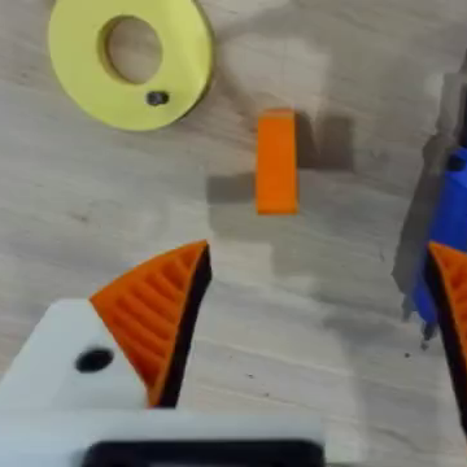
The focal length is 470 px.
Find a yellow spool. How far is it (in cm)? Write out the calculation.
Position in the image: (134, 105)
Opposite edges: (53, 65), (212, 65)
Span in pixels = 212 - 53 = 159 px
Actual span ≈ 8.9 cm
Depth = focal length · actual span / span in pixels = 470 · 8.9 / 159 = 26.3 cm
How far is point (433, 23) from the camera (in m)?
0.28
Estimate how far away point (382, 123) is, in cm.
30.3
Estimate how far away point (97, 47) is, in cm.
26.6
